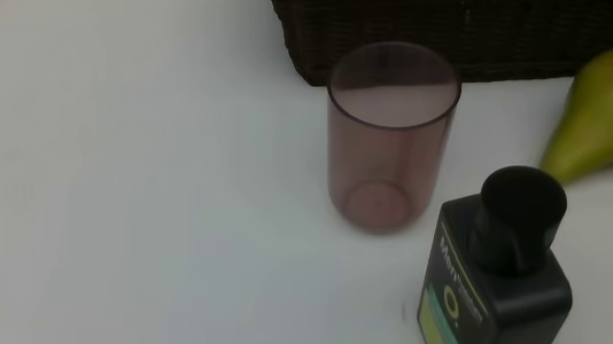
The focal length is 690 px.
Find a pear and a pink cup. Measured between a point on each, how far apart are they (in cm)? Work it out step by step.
Pear: at (597, 119), depth ≈ 39.9 cm
Pink cup: at (390, 137), depth ≈ 33.7 cm
Gap in the image plane ≈ 12.8 cm
Depth gap = 39.9 - 33.7 = 6.2 cm
Total distance = sqrt(gap in the image plane^2 + depth gap^2) = sqrt(12.8^2 + 6.2^2) = 14.2 cm
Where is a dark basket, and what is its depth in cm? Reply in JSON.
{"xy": [454, 23], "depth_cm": 42.7}
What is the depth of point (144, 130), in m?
0.462
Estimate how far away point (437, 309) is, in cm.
32.5
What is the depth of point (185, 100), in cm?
47.8
